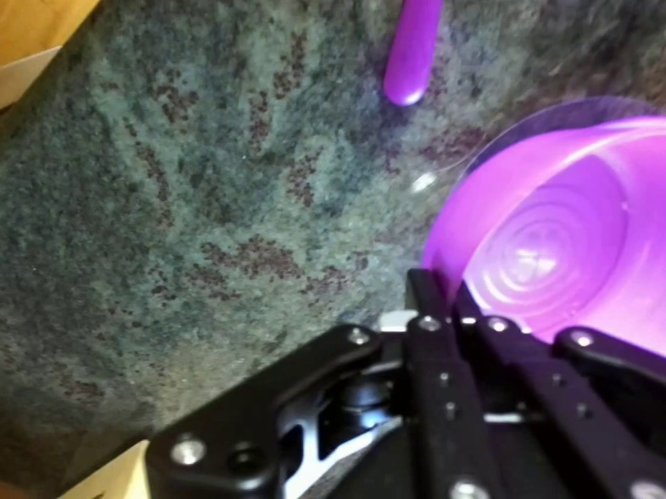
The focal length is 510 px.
**Question:** What's the z-distance of the purple bowl at (543, 257) from the camera?
**Answer:** 202 millimeters

**Question:** Which of the two, the point at (272, 412) or the point at (581, 70), is further from the camera?
**Answer:** the point at (581, 70)

**Question:** Please tell me the depth of the point at (619, 452) as seen from the camera.
**Answer:** 75 millimeters

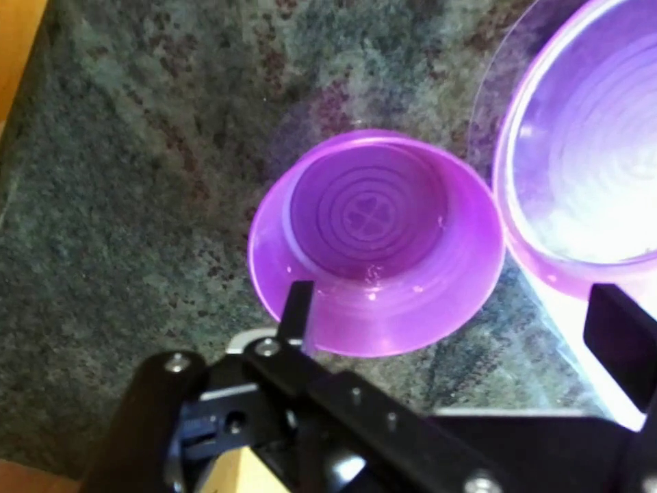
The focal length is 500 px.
**Question:** What's the z-distance of the round purple plastic bowl at (376, 260) from the camera?
**Answer:** 286 millimeters

**Question:** Which of the two, the point at (652, 233) or the point at (337, 139), is further from the camera?
**Answer:** the point at (652, 233)

**Question:** Please tell me the depth of the point at (205, 334) as seen from the camera.
**Answer:** 316 millimeters

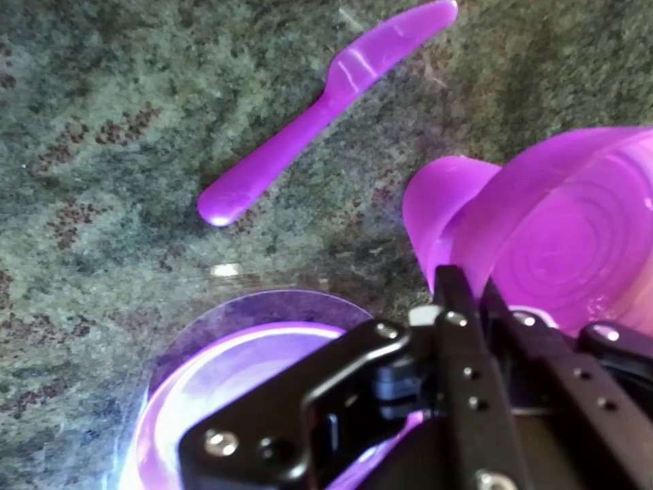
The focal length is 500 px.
**Question:** What's the z-distance of the purple knife at (342, 84) from the camera?
**Answer:** 262 millimeters

**Question:** Which of the two, the cup at (446, 187) or the purple bowl at (564, 235), is further from the camera?
**Answer:** the cup

**Question:** Please tell me the depth of the point at (172, 267) as seen from the camera.
**Answer:** 292 millimeters

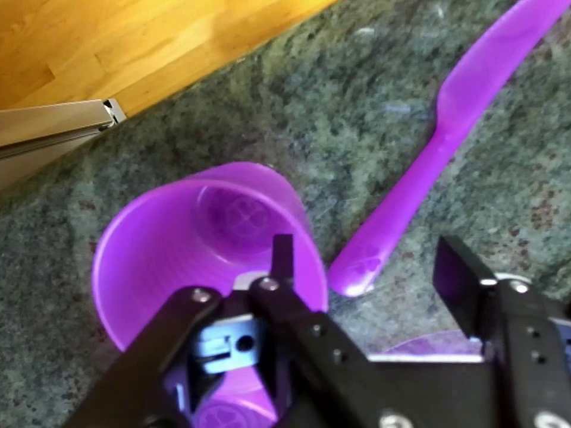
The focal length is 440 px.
**Question:** What's the z-distance of the point at (165, 345) from the camera?
**Answer:** 96 millimeters

**Question:** Which of the two, the point at (481, 135) or the point at (365, 370), is further from the camera?
**Answer:** the point at (481, 135)

**Question:** Please tell me the depth of the point at (227, 193) as seen from the camera.
**Answer:** 217 millimeters

